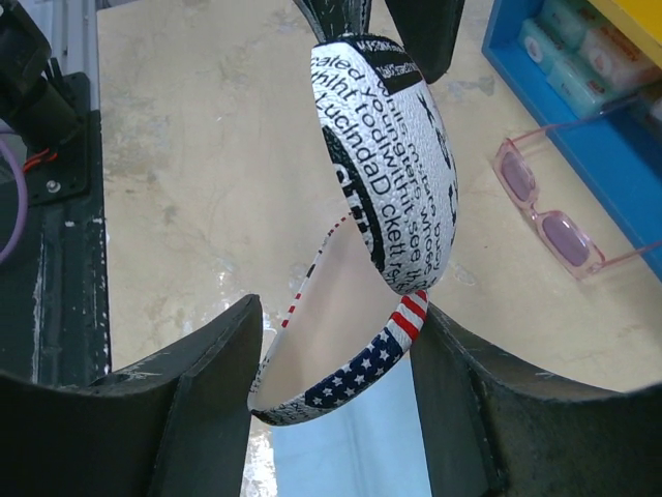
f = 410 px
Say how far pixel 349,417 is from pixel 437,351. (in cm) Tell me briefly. The distance separating pixel 349,417 and pixel 437,351 is roughly 24.7 centimetres.
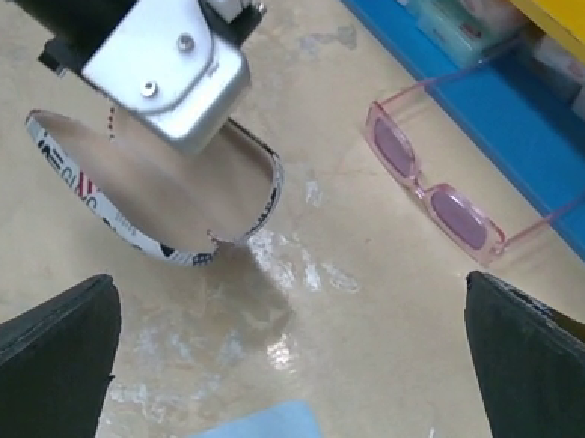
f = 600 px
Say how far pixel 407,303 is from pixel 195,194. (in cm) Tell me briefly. The distance separating pixel 407,303 and pixel 195,194 is roughly 16.3 centimetres.
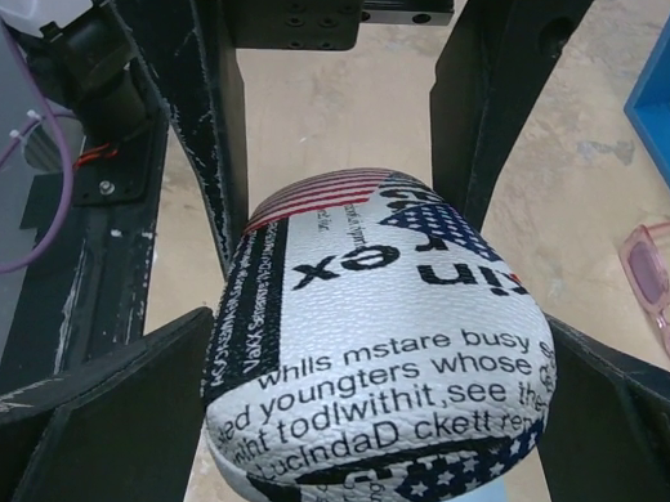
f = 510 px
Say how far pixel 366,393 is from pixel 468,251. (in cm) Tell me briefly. The distance separating pixel 366,393 and pixel 468,251 is roughly 4.1 centimetres.
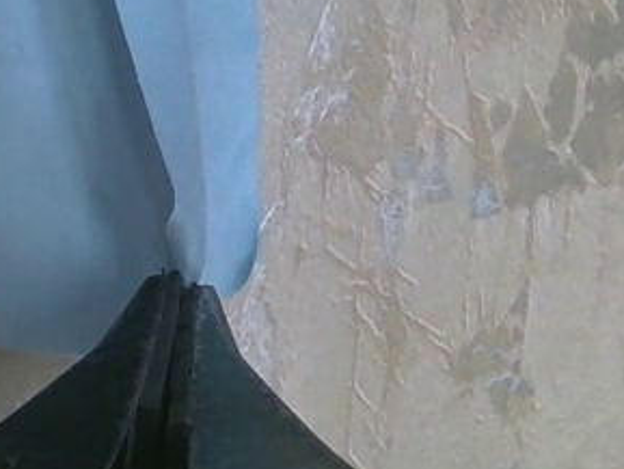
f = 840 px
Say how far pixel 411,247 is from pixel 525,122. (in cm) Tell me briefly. The distance separating pixel 411,247 and pixel 525,122 is roughly 4.4 centimetres.
